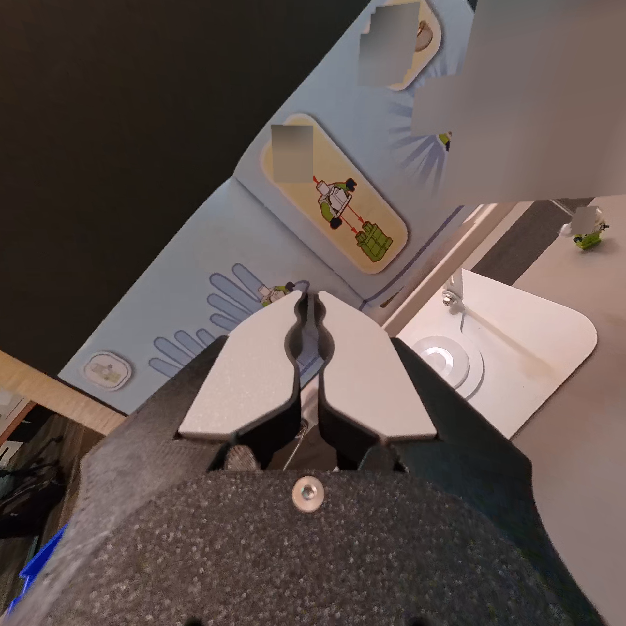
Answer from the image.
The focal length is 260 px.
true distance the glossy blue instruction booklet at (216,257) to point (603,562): 30.3 centimeters
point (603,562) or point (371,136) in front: Point (371,136)
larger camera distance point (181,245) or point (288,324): Point (181,245)
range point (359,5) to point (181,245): 13.6 centimeters
